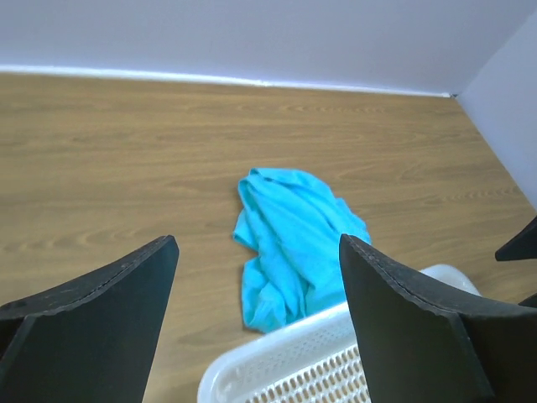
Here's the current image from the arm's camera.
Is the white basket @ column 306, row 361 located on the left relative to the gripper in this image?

No

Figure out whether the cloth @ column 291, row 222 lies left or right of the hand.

Right

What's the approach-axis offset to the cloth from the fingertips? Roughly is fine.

175 mm

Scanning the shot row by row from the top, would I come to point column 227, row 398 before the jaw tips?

No

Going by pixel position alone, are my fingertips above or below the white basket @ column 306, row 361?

Above

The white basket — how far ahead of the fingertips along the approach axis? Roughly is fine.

22 mm

